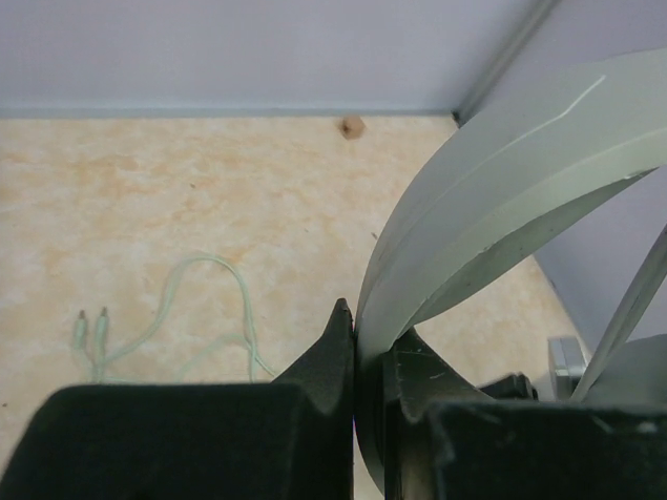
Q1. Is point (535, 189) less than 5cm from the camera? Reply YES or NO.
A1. NO.

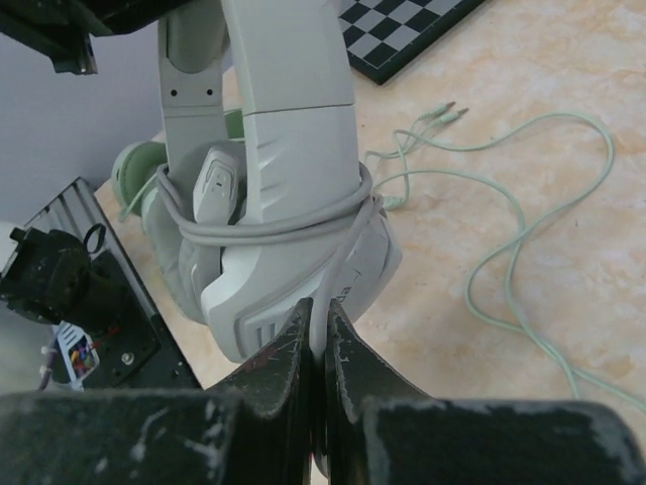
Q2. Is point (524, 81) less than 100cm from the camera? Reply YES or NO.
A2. YES.

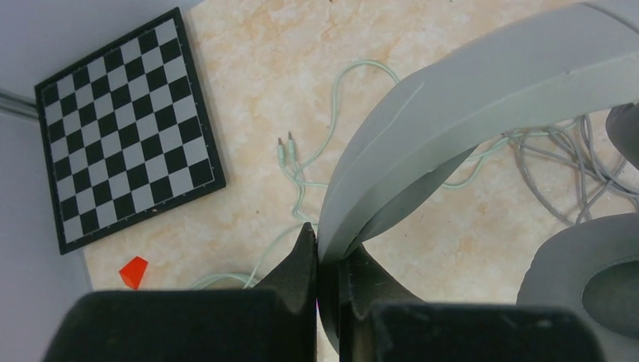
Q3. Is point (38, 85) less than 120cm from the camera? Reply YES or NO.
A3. YES.

